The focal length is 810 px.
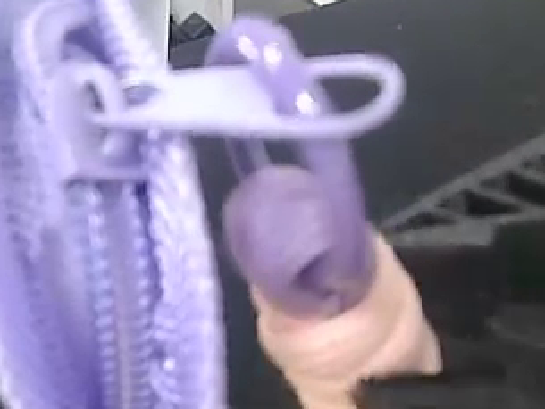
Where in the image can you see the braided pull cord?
(336, 338)

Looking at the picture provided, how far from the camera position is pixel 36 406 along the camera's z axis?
0.079 meters

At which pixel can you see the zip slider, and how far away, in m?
(90, 95), 0.084 m

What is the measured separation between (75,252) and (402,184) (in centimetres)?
33.7

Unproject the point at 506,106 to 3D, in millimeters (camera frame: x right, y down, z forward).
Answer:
(117, -49, 434)

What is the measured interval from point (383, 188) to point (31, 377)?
1.116 ft

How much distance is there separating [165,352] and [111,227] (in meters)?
0.015

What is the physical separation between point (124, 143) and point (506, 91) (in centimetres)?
38.3

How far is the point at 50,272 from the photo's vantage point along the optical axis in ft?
0.269

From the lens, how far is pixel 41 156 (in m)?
0.082

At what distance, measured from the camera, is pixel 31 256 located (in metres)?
0.080

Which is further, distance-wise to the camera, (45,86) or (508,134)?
(508,134)

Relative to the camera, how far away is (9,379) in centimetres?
7.7

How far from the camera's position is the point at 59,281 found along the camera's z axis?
3.25 inches

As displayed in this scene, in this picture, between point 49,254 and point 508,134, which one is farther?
point 508,134

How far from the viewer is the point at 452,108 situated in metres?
0.440

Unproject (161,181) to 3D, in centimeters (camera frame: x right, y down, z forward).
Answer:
(-1.2, -0.2, 8.4)

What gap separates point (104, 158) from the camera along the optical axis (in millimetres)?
83
